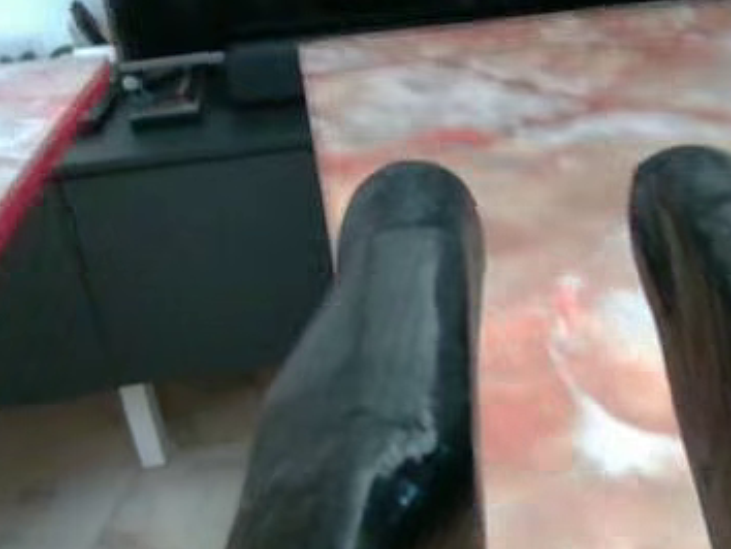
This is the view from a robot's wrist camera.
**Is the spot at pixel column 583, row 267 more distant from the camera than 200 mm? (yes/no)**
Yes.

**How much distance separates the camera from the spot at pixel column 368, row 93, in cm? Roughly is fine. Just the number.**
64

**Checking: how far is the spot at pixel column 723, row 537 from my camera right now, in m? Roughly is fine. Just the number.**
0.08

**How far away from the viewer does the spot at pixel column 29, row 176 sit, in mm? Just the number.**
550

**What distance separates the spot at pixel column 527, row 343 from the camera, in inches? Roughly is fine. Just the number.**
12

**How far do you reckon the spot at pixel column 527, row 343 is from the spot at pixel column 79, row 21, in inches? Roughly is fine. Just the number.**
49

